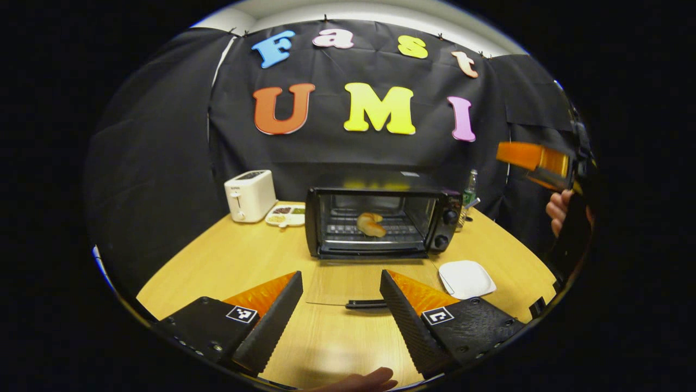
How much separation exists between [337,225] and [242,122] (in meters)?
0.673

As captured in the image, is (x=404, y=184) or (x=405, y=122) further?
(x=405, y=122)

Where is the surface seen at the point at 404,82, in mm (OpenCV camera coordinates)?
(269, -616, 598)

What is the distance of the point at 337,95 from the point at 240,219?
2.180ft

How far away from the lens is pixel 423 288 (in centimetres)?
9.9

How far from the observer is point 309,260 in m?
0.359

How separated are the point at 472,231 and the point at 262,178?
71.8 centimetres

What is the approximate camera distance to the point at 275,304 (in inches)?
3.21

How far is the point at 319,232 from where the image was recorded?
0.337 meters

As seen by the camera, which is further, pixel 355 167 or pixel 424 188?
pixel 355 167

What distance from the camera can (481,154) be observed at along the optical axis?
2.282 ft

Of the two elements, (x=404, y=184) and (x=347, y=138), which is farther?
(x=347, y=138)

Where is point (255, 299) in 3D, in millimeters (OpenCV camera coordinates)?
(-59, 73, 84)

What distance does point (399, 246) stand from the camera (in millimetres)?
356

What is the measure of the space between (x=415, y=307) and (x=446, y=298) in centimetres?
2.4

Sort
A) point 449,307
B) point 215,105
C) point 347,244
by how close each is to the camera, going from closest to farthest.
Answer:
point 449,307, point 347,244, point 215,105

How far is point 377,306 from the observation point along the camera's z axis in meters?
0.229

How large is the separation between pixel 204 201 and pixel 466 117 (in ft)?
4.550

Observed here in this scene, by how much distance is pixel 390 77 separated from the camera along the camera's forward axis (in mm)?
589

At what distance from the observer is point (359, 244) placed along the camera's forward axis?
0.362m

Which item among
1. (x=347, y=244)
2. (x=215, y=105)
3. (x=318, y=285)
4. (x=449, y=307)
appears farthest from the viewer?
(x=215, y=105)

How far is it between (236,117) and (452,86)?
1071mm

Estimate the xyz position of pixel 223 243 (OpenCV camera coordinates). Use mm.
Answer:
(-334, 136, 375)
